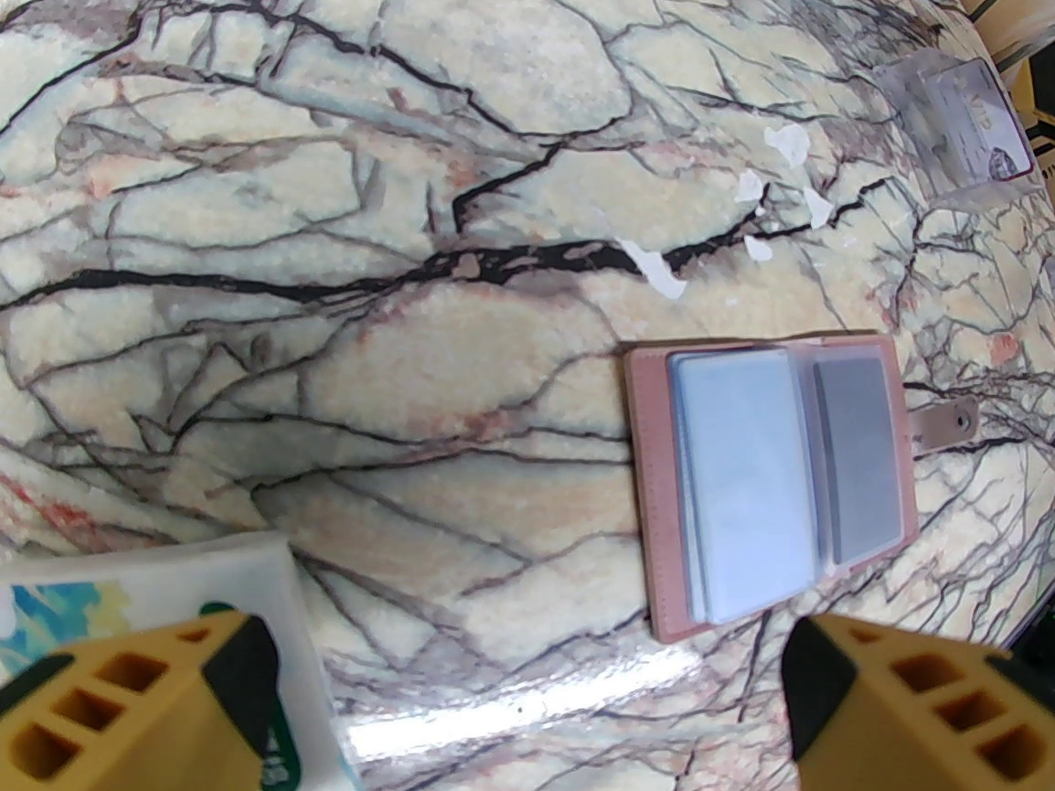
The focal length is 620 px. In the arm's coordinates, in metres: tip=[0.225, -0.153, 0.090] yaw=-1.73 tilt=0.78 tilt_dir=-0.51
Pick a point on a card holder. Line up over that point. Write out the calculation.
Card holder: pixel (658, 492)
Where the gripper would land: (406, 578)
Gap right in the picture ≈ 0.082 m
Gap up in the picture ≈ 0.025 m
Picture right, in the arm's axes = (cos(yaw), sin(yaw)) = (cos(-1.73), sin(-1.73)) = (-0.159, -0.987)
Picture up, in the arm's axes = (-sin(yaw), cos(yaw)) = (0.987, -0.159)
Move = gap right · picture right + gap up · picture up = 0.082 · (-0.159, -0.987) + 0.025 · (0.987, -0.159) = (0.012, -0.085) m
New position = tip + move = (0.225, -0.153) + (0.012, -0.085) = (0.237, -0.238) m
Distance to move = √(0.012² + (-0.085)²) = 0.086 m
Lined up to begin with (within 0.02 m)? 0.086 ≥ 0.02, so no
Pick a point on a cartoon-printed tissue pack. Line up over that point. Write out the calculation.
Cartoon-printed tissue pack: pixel (184, 603)
Where the gripper would land: (406, 578)
Gap right in the picture ≈ -0.057 m
Gap up in the picture ≈ -0.001 m
Picture right, in the arm's axes = (cos(yaw), sin(yaw)) = (cos(-1.73), sin(-1.73)) = (-0.159, -0.987)
Picture up, in the arm's axes = (-sin(yaw), cos(yaw)) = (0.987, -0.159)
Move = gap right · picture right + gap up · picture up = -0.057 · (-0.159, -0.987) + (-0.001) · (0.987, -0.159) = (0.008, 0.056) m
New position = tip + move = (0.225, -0.153) + (0.008, 0.056) = (0.233, -0.097) m
Distance to move = √(0.008² + 0.056²) = 0.057 m
Lined up to begin with (within 0.02 m)? 0.057 ≥ 0.02, so no
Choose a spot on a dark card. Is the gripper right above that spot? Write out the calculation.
Dark card: pixel (855, 464)
Where the gripper would land: (406, 578)
Gap right in the picture ≈ 0.182 m
Gap up in the picture ≈ 0.032 m
Picture right, in the arm's axes = (cos(yaw), sin(yaw)) = (cos(-1.73), sin(-1.73)) = (-0.159, -0.987)
Picture up, in the arm's axes = (-sin(yaw), cos(yaw)) = (0.987, -0.159)
Move = gap right · picture right + gap up · picture up = 0.182 · (-0.159, -0.987) + 0.032 · (0.987, -0.159) = (0.003, -0.185) m
New position = tip + move = (0.225, -0.153) + (0.003, -0.185) = (0.228, -0.338) m
Distance to move = √(0.003² + (-0.185)²) = 0.185 m
Lined up (within 0.02 m)? 0.185 ≥ 0.02, so no
